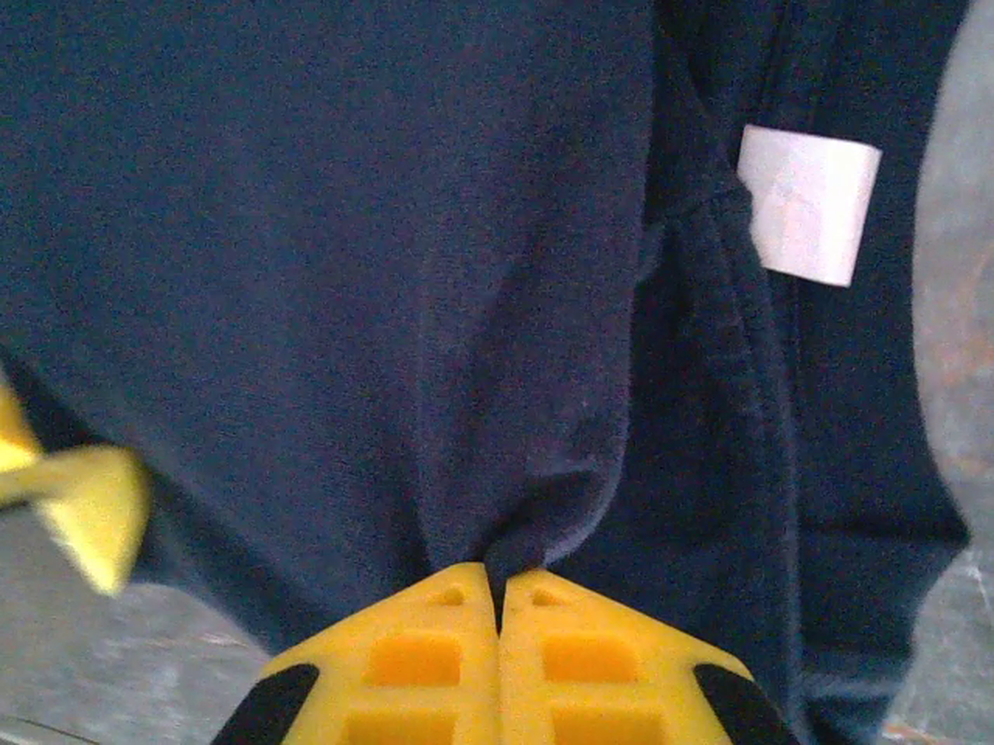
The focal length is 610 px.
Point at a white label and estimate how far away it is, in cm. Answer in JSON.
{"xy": [809, 182], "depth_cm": 11.3}
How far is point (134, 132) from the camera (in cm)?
16.3
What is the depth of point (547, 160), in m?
0.113
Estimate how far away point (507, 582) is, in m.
0.083
